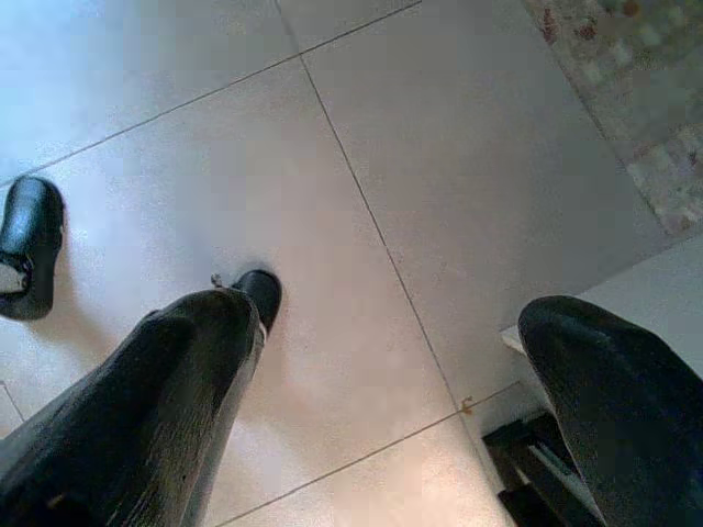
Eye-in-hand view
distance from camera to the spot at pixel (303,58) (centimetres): 62.6
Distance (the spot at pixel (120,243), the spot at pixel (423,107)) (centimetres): 47.6
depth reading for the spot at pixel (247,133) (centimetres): 62.4
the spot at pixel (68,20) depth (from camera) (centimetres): 59.7
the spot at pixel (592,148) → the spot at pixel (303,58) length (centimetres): 46.4
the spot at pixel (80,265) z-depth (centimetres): 62.0
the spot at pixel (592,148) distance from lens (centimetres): 68.9
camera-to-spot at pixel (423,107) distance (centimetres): 64.8
